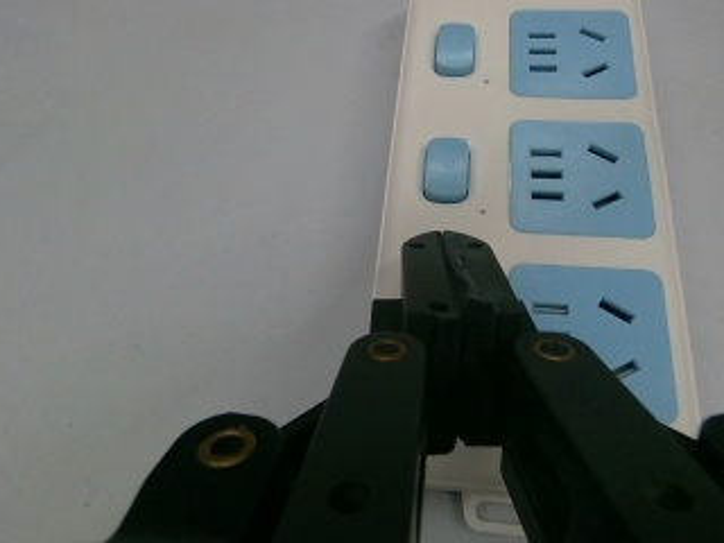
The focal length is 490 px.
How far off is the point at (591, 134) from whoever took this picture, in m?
roughly 0.122 m
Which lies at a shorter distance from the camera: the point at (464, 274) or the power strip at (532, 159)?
the point at (464, 274)
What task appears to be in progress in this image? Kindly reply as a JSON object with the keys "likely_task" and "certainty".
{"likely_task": "operating a switch on the power strip with the gripper", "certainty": "moderate, as a single image does not confirm the intended action"}
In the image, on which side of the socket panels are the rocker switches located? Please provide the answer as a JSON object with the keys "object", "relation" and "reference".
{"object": "rocker switches", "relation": "to the left of", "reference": "socket panels"}
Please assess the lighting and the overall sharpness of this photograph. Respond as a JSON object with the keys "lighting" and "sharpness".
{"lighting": "dim but fairly even", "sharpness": "slightly soft, though the main details remain legible"}
